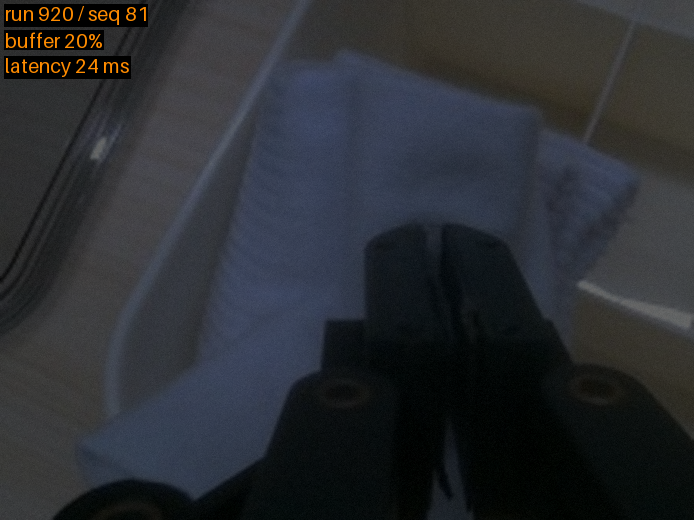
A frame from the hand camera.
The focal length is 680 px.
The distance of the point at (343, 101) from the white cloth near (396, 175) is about 0.013 m.
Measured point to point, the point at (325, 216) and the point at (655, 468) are 0.054 m apart.
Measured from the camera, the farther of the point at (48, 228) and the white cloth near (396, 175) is the point at (48, 228).
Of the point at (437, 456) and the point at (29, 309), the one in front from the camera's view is the point at (437, 456).
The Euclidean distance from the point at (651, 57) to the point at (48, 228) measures 0.174 m.
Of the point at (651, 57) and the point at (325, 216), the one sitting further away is the point at (651, 57).
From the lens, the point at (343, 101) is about 0.094 m away.
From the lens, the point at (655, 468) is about 0.058 m away.
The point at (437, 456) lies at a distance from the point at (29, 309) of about 0.160 m.
